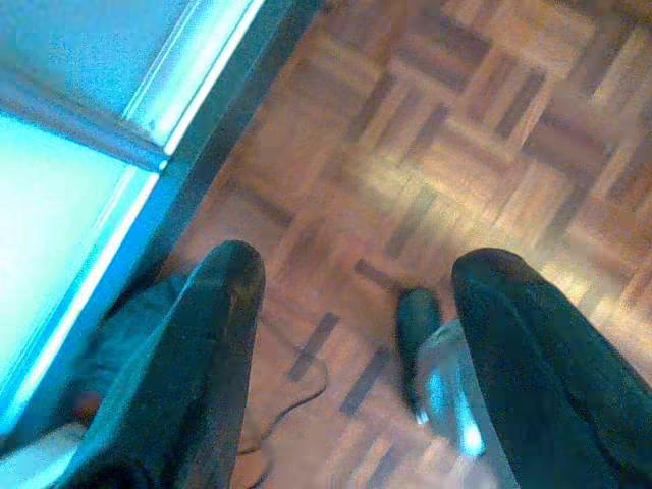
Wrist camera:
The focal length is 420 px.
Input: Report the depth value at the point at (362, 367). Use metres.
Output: around 0.666 metres
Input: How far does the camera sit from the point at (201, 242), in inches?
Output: around 26.7 inches
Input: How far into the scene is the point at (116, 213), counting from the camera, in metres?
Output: around 0.552 metres
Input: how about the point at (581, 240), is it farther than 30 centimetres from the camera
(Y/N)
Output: Y
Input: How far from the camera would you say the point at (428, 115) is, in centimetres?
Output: around 66.1 centimetres
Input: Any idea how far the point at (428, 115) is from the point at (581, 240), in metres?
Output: around 0.307 metres
